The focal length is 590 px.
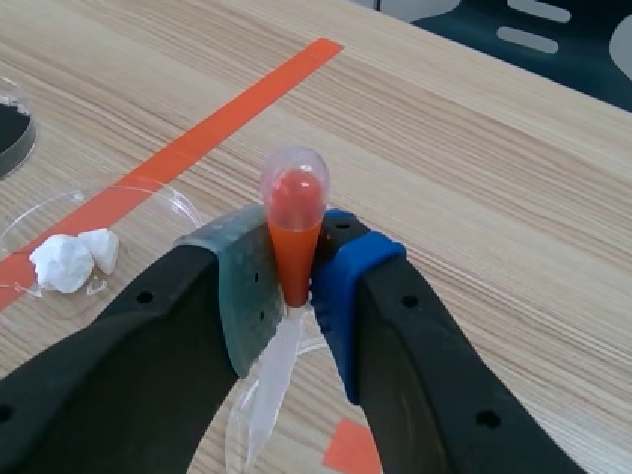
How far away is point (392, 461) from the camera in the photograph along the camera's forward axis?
0.268 ft

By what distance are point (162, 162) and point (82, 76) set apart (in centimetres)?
9.0

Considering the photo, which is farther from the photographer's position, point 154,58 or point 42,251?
point 154,58

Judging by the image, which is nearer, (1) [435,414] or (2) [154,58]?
(1) [435,414]

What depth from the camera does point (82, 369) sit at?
6.9 cm

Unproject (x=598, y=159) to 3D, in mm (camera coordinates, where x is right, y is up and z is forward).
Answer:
(170, 47, 344)

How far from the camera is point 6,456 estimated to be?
0.192ft

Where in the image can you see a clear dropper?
[294,218]

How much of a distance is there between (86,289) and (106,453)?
19.3cm

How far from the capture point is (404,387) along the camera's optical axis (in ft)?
0.242

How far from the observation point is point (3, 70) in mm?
347

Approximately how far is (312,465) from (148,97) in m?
0.228

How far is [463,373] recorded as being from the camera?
0.070 meters

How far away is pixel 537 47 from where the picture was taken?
0.957 m

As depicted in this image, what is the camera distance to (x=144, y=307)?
0.083 m

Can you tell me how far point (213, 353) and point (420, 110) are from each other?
0.954ft

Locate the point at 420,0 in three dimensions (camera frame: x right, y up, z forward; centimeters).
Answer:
(18.6, 42.2, 103.2)

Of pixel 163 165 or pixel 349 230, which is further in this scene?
pixel 163 165
